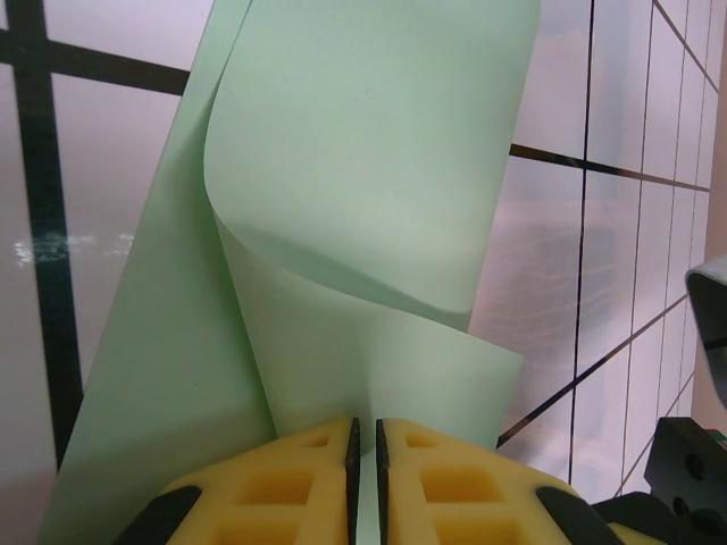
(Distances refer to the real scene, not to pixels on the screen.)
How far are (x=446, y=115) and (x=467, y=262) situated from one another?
4.1 cm

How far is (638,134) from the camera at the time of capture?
25.7cm

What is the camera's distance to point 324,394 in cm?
8.9

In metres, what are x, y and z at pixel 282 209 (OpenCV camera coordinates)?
(-0.015, -0.012, 0.083)

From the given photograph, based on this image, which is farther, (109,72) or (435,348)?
(435,348)

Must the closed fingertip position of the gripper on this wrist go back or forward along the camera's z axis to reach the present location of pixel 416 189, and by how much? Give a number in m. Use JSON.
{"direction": "forward", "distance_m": 0.018}

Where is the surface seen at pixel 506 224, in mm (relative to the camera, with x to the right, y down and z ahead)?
(48, -17, 147)

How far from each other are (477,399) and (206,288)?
78 millimetres

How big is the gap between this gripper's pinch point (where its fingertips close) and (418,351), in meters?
0.022

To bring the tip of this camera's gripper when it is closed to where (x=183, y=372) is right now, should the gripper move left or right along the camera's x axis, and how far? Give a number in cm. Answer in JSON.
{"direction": "left", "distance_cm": 3.0}

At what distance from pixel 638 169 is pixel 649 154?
2.5 centimetres

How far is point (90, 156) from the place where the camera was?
0.060 m

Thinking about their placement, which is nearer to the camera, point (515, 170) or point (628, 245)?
point (515, 170)

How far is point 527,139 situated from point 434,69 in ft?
0.186

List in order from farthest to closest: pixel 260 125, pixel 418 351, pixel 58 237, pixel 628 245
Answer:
1. pixel 628 245
2. pixel 418 351
3. pixel 260 125
4. pixel 58 237

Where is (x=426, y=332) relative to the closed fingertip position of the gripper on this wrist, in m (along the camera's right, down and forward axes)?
(0.013, -0.021, 0.009)

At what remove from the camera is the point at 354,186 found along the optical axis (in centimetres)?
9.6

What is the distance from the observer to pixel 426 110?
11.2cm

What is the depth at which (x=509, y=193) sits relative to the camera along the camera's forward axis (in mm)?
148

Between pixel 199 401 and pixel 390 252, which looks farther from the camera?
pixel 390 252

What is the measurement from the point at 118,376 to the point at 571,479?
0.738ft

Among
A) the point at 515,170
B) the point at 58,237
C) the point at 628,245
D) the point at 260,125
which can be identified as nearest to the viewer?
the point at 58,237

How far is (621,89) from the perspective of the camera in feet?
0.745

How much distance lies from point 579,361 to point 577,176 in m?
0.087

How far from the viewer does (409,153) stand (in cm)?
10.9

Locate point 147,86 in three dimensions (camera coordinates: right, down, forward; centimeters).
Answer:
(-3.1, -2.7, 6.5)

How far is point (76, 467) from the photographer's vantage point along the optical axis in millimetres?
62
